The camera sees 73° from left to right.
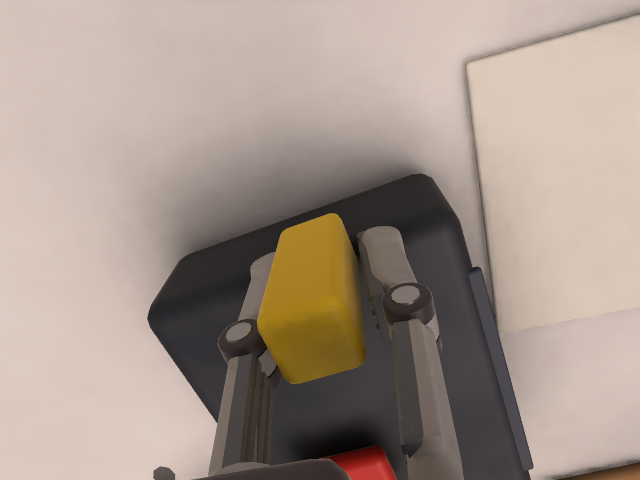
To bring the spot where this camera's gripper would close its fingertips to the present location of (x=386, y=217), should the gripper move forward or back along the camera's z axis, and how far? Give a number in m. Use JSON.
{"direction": "forward", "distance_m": 0.020}

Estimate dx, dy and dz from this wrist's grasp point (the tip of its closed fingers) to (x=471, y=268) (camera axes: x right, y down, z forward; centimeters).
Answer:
(4.9, -0.5, 2.0)

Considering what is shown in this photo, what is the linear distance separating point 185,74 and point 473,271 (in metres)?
0.129

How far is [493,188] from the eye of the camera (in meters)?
0.180

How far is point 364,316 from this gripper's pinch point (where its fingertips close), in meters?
0.031

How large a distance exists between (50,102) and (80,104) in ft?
0.039

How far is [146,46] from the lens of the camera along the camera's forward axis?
0.162m

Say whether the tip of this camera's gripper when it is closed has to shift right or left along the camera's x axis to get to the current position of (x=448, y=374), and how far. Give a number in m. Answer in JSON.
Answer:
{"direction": "right", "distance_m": 0.046}

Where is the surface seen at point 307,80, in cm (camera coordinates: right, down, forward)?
(-0.5, -6.1, 16.6)

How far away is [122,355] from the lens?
23.0 cm

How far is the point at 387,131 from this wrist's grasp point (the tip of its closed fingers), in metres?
0.077

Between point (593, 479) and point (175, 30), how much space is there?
32.2 centimetres

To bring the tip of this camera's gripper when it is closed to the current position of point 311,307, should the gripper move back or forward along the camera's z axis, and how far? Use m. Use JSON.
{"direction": "back", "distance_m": 0.039}

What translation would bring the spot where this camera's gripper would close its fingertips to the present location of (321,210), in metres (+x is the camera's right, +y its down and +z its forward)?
(-0.002, -0.026, 0.049)

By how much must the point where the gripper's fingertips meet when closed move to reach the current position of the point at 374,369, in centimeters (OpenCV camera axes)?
(1.8, 3.5, 3.6)

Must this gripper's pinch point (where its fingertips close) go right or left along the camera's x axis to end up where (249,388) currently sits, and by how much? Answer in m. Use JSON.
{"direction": "left", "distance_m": 0.018}

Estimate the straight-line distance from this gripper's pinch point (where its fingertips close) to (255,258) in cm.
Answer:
4.2

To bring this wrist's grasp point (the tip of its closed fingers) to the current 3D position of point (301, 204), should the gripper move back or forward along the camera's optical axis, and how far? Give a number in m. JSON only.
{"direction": "forward", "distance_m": 0.060}

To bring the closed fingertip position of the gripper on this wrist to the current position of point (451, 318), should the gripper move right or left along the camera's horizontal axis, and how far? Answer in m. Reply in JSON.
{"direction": "right", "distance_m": 0.044}

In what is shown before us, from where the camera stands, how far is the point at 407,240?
0.141m
